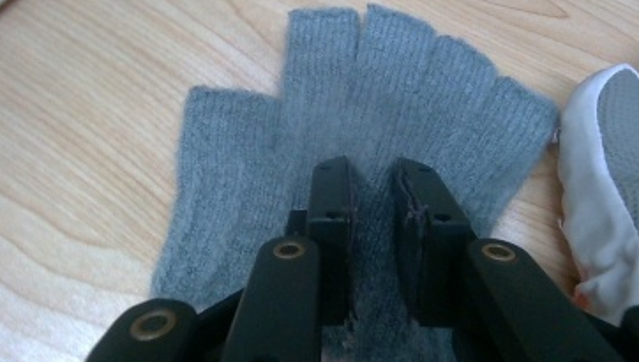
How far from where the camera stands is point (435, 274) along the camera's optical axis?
0.237ft

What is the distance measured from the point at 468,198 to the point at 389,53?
4.7 cm

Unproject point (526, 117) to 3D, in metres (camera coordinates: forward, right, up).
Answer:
(0.104, 0.058, 0.018)

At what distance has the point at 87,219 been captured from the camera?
0.375ft

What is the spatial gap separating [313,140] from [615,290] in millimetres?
81

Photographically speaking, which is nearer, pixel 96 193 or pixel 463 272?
pixel 463 272

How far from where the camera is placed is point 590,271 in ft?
0.32

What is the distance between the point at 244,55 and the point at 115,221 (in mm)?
68

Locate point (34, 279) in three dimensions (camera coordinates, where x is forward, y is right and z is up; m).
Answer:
(0.109, -0.079, -0.027)

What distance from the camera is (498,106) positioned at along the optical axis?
0.10 meters

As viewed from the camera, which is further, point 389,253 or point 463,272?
point 389,253

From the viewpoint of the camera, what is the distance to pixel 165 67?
13.2 centimetres

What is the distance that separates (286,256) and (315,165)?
3.7cm

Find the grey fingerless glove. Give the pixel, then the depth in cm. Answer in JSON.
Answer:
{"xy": [375, 140], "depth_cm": 10.2}

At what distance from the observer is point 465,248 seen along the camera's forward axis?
7.0 cm

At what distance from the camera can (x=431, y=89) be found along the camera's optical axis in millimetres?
107

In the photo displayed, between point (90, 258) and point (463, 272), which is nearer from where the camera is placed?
point (463, 272)

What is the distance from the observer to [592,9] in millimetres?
145
